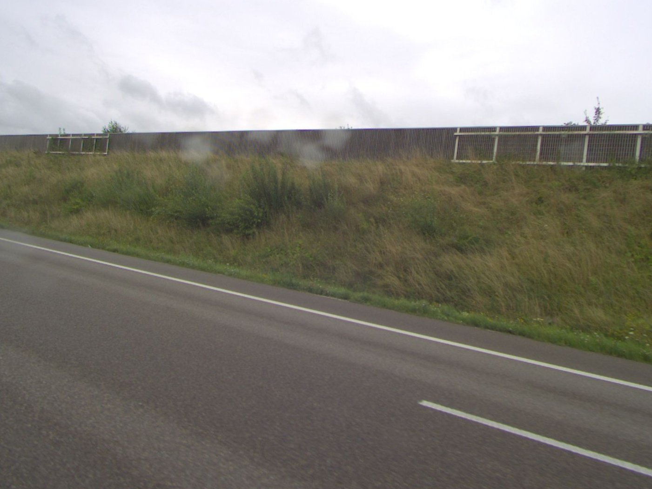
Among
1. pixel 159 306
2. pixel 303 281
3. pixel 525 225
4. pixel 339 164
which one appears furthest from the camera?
pixel 339 164

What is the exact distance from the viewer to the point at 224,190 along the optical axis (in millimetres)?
26843

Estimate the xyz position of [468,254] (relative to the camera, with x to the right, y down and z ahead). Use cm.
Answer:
(532, 36, 1706)

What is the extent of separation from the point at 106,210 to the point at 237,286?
19.4 m

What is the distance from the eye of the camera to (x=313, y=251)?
19.2 meters

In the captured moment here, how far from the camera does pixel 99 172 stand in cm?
3583

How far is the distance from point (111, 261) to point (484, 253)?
13.1m

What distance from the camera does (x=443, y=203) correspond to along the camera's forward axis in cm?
2057

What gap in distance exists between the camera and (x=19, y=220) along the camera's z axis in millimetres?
30622

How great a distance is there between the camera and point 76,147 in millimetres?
44333

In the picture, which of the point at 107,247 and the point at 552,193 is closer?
the point at 552,193

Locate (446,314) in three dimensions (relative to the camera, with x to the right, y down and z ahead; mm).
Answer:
(3278, 1817, 12398)

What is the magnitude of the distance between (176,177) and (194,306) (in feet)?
66.2

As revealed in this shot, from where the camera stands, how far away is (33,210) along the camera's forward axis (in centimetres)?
3165

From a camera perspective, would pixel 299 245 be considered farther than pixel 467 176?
No

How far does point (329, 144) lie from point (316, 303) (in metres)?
19.2

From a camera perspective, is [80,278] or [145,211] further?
[145,211]

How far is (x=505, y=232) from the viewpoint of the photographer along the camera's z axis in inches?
717

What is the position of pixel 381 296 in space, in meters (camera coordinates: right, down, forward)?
(1.93, 1.74, 15.89)

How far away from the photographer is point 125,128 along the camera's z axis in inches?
1753

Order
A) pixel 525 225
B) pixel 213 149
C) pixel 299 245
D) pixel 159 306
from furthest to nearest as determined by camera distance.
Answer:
pixel 213 149, pixel 299 245, pixel 525 225, pixel 159 306

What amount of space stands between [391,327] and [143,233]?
18.7 meters

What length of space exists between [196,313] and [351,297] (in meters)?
6.90
